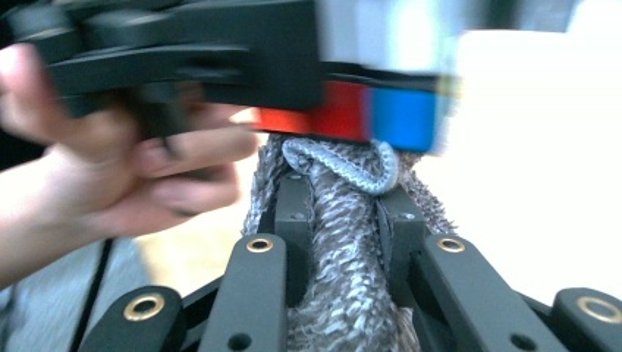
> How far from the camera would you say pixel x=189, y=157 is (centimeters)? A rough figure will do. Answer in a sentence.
The camera is separated from pixel x=189, y=157 by 15 cm.
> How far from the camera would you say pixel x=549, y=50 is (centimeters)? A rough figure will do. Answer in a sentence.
The camera is separated from pixel x=549, y=50 by 42 cm.
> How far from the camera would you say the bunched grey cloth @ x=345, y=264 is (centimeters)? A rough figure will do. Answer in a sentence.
The camera is separated from the bunched grey cloth @ x=345, y=264 by 8 cm.
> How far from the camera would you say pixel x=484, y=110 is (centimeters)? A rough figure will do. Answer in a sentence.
The camera is separated from pixel x=484, y=110 by 34 cm.
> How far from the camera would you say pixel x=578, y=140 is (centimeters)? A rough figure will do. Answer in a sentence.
The camera is separated from pixel x=578, y=140 by 27 cm.
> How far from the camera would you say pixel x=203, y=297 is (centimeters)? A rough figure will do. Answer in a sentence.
The camera is separated from pixel x=203, y=297 by 7 cm.
